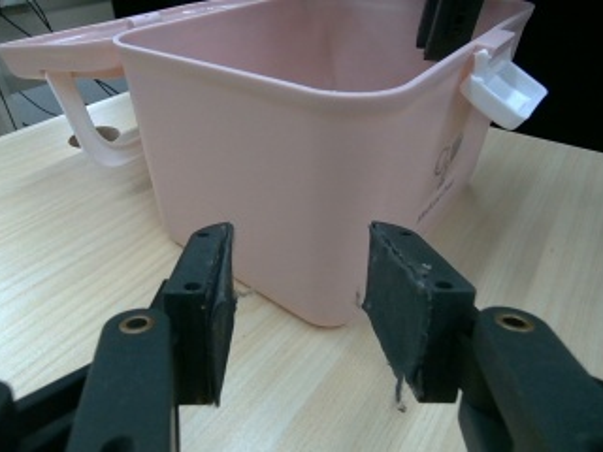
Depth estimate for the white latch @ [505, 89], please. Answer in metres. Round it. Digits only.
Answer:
0.20
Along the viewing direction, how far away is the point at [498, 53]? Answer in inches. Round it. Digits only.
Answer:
8
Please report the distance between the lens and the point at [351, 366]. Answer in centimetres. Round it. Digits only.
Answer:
20
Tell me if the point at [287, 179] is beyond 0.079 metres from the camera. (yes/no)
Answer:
yes
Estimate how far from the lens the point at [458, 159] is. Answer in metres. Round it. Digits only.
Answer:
0.26
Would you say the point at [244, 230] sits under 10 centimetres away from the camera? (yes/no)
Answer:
no
